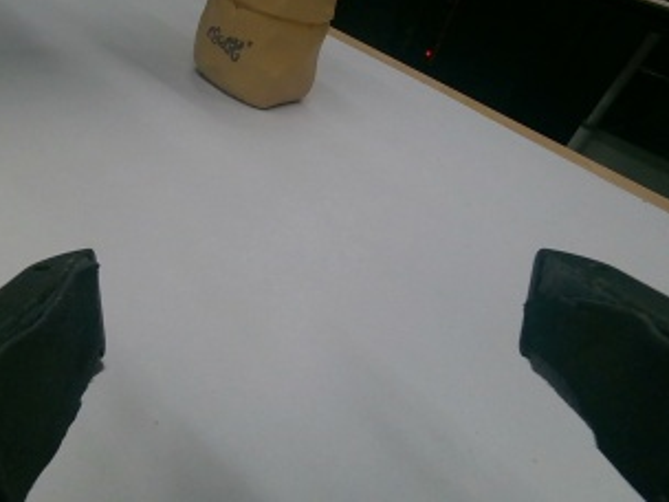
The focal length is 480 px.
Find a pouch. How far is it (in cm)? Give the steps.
Position in the image: (265, 40)
Endpoints: (200, 14), (319, 50)
Apparent size = √((319 - 200)² + (50 - 14)²) = 124 px
True size ≈ 8.0 cm
Distance = focal length · true size / apparent size = 480 · 8.0 / 124 = 31.0 cm
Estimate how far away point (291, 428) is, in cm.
14.5
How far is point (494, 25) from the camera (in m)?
1.648
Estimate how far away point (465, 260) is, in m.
0.236
